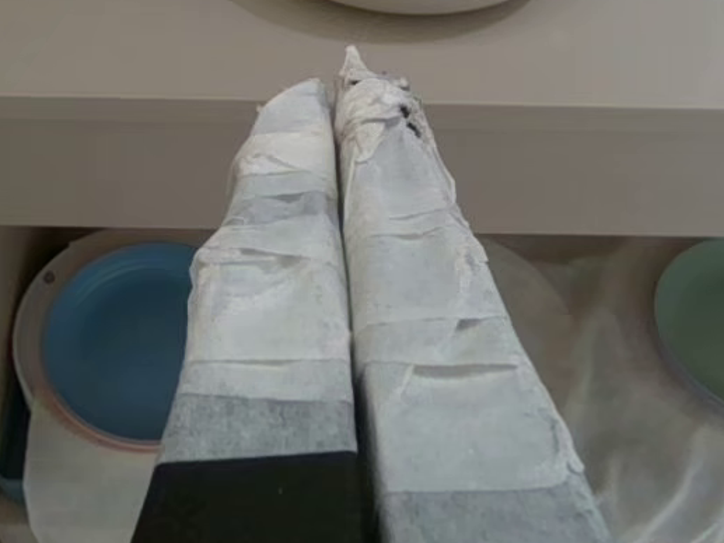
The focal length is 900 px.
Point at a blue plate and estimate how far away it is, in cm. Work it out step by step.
Position in the image: (115, 330)
Opposite edges: (103, 434), (124, 247)
Apparent size = sqrt((124 - 103)^2 + (434 - 247)^2) = 188 px
True size: about 16.9 cm
Depth = focal length * true size / apparent size = 900 * 16.9 / 188 = 80.9 cm
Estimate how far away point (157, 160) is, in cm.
43.2
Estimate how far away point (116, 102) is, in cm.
40.3
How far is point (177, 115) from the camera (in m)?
0.408
